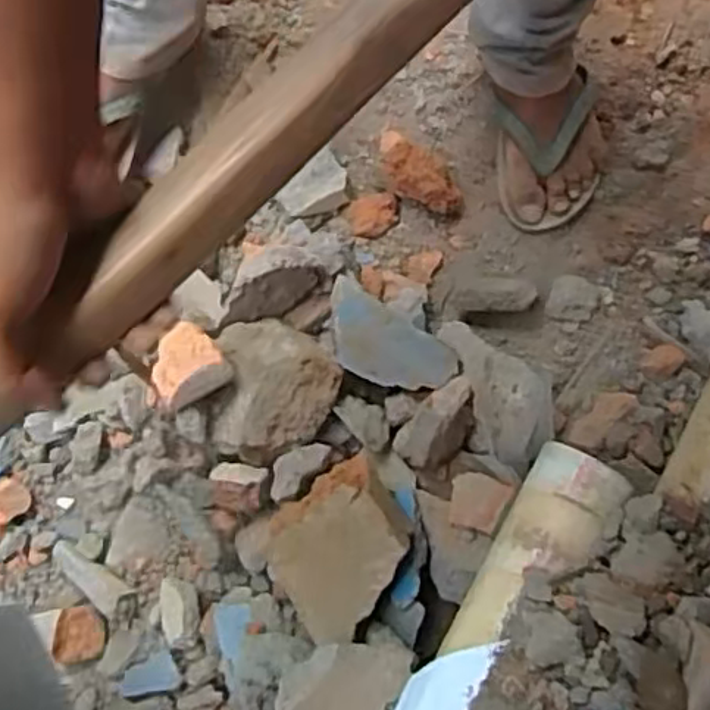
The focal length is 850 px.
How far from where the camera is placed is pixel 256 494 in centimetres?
71.9

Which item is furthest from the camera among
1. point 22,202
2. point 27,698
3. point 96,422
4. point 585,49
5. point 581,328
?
point 585,49

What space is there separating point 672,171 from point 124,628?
2.324ft

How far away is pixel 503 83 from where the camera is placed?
852mm

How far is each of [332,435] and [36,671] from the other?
0.959 ft

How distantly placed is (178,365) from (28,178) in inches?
13.64

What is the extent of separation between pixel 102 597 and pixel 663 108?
746mm

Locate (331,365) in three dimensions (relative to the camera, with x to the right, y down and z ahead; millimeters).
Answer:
(-20, 9, 730)

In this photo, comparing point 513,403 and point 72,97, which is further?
point 513,403

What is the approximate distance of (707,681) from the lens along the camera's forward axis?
0.500 m

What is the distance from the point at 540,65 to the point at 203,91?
14.23 inches

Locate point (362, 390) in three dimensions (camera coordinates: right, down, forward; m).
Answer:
(0.007, 0.032, 0.768)

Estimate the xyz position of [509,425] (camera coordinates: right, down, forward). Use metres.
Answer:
(0.138, 0.063, 0.758)

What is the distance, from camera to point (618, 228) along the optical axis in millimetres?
873

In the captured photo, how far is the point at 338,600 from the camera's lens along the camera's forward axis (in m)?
0.660

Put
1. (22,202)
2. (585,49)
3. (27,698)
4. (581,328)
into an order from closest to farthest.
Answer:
(22,202), (27,698), (581,328), (585,49)

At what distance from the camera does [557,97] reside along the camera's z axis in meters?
0.856

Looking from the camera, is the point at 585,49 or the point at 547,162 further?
the point at 585,49

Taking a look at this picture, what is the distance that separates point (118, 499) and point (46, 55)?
529 mm

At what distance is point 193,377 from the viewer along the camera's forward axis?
2.248 feet

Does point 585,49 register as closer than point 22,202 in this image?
No

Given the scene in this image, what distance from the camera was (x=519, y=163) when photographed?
0.864 meters

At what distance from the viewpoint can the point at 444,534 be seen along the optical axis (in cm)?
70.5
